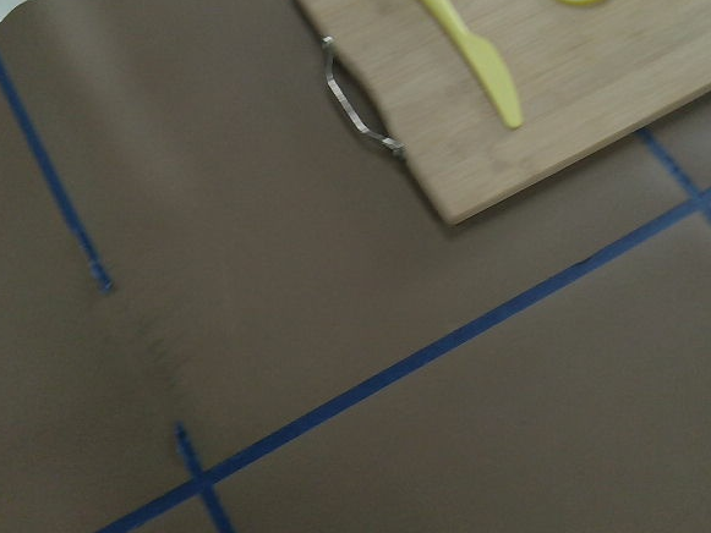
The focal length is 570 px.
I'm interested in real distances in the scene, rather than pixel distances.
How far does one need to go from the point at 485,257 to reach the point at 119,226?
0.258 metres

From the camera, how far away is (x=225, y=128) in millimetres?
419

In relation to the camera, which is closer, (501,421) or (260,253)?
(501,421)

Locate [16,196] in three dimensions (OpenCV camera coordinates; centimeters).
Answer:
(-24.7, -5.1, 41.6)

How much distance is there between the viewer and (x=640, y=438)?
14.08 inches

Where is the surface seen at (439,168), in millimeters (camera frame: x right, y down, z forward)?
(58, -68, 392)

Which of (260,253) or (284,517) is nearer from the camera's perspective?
(284,517)

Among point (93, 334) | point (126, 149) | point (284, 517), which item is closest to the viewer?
point (284, 517)

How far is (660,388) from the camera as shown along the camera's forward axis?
36.4cm

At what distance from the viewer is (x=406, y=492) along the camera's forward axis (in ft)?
1.175

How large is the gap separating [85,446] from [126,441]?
0.091 ft

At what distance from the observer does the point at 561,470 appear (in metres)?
0.356

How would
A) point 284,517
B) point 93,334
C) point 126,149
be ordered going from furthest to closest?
point 126,149 → point 93,334 → point 284,517

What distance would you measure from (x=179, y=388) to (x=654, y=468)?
1.008 feet

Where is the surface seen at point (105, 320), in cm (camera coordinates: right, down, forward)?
(-17.1, 3.7, 39.2)

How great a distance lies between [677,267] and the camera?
0.380 m

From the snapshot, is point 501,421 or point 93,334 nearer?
point 501,421

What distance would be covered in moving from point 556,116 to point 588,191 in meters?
0.056

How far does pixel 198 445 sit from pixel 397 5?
34.0 cm

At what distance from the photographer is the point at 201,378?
38.0 cm

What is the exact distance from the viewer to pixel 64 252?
0.404m

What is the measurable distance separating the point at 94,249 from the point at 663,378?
15.48 inches

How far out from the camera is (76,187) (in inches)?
16.33
